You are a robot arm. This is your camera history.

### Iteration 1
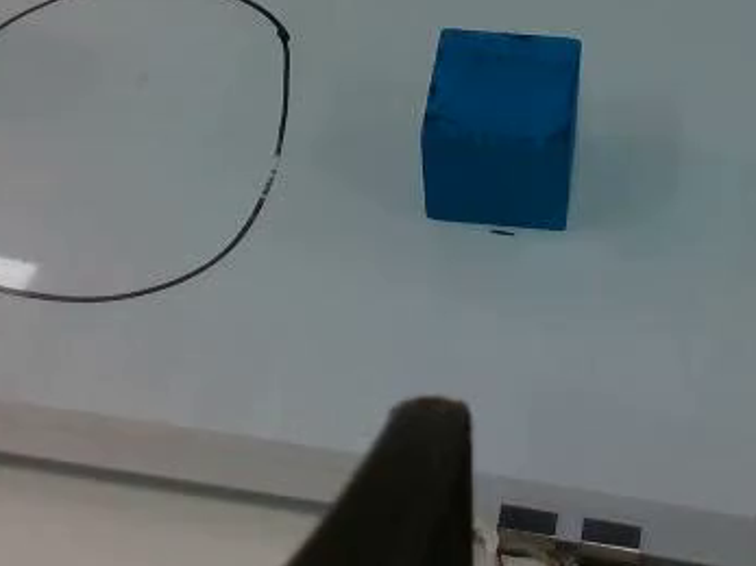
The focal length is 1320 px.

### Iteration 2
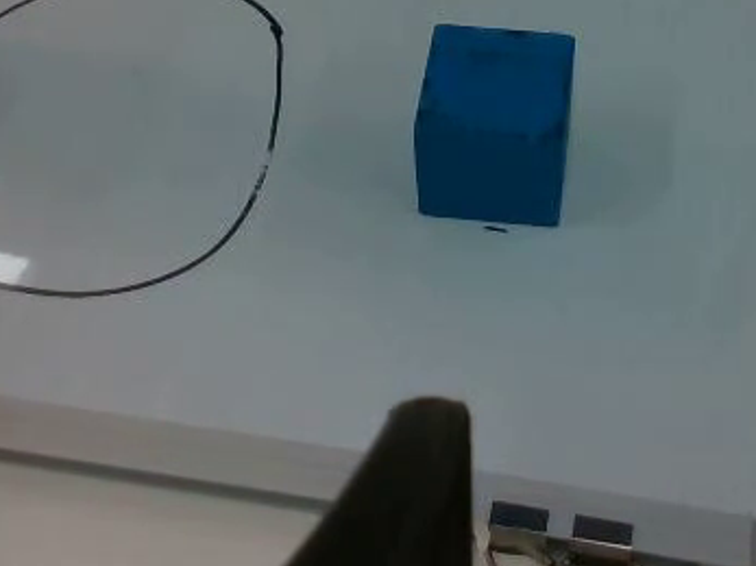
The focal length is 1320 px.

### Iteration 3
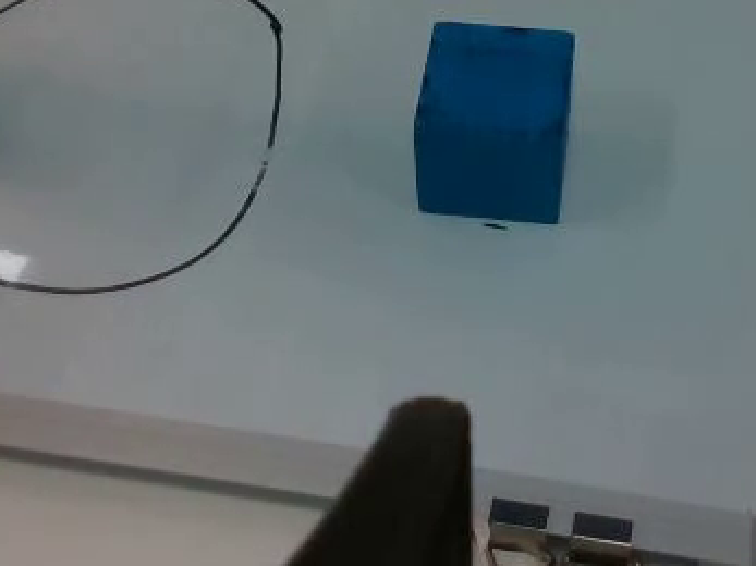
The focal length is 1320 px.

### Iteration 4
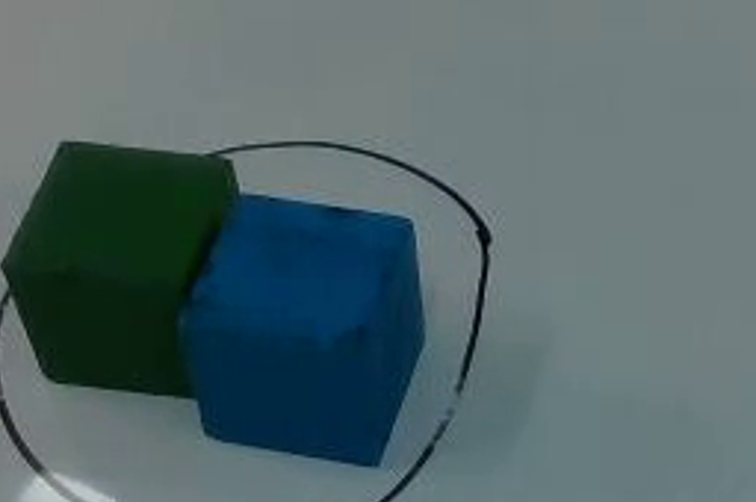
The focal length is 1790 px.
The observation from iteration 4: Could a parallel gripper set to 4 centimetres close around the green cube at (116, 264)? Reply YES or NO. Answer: NO
